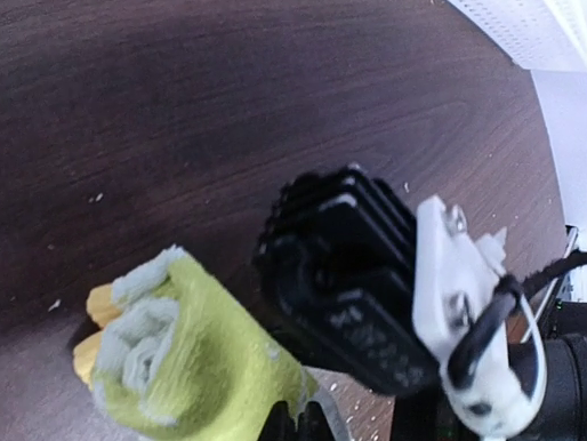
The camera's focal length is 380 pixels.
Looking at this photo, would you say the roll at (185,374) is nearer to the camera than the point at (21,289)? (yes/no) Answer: Yes.
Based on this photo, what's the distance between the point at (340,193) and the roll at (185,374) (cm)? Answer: 6.3 cm.
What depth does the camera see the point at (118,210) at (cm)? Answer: 15.0 cm.
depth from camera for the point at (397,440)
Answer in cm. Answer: 10.2 cm.
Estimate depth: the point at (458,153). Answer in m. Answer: 0.309 m.
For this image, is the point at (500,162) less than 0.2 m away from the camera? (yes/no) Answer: No.
